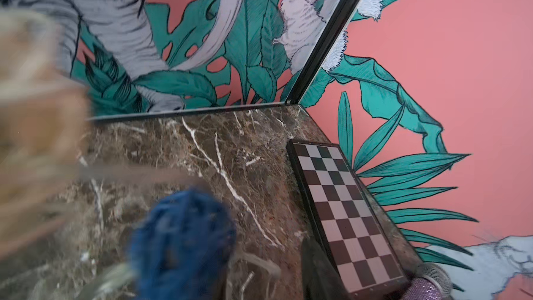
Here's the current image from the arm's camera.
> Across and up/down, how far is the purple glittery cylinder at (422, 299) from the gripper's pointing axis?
Aligning the claw with the purple glittery cylinder at (422, 299) in the gripper's own frame takes 24.8 cm to the right and 25.8 cm down.
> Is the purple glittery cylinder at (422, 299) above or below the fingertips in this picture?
In the picture, the purple glittery cylinder at (422, 299) is below the fingertips.
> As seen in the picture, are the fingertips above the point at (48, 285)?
Yes.
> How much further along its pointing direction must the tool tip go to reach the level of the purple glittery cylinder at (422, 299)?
The purple glittery cylinder at (422, 299) lies ahead of the gripper tips, along the gripper axis, by 11.3 cm.
